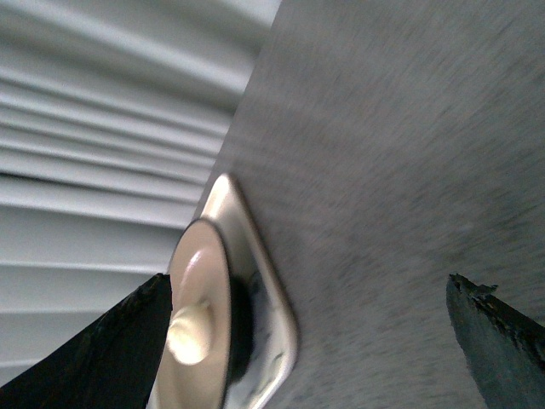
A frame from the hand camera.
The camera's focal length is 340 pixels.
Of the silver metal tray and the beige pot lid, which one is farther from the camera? the beige pot lid
